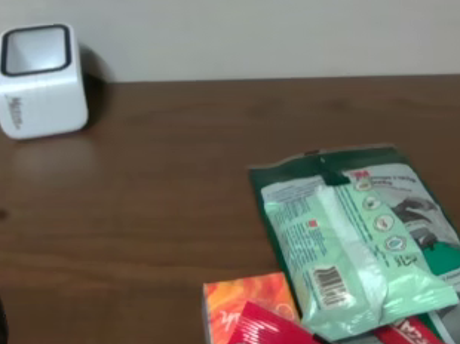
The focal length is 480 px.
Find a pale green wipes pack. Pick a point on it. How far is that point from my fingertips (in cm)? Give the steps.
Where the fingertips would meet: at (237, 324), depth ~ 9.5 cm
Pale green wipes pack: at (364, 282), depth ~ 26.0 cm
Forward = object depth - fingertip depth = 26.0 - 9.5 = 16.5 cm
Right of the fingertips ~ 6.8 cm
Down from the fingertips ~ 3.8 cm
Straight-line distance = sqrt(forward**2 + right**2 + down**2) = sqrt(16.5**2 + 6.8**2 + 3.8**2) = 18.2 cm
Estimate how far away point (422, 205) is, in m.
0.352
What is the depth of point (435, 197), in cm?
37.6
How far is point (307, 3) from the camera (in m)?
0.571
